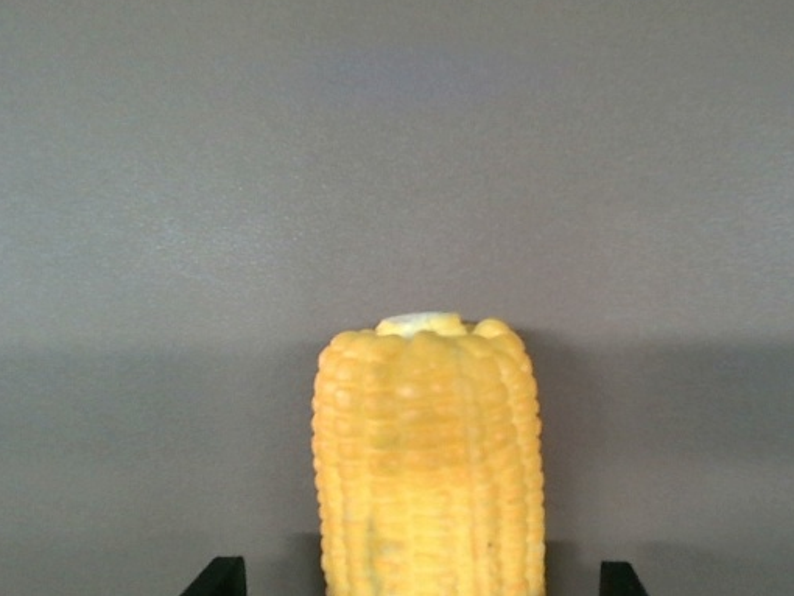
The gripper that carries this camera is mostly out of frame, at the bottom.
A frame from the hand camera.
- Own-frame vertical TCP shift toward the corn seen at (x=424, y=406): Up.
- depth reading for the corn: 0.12m.
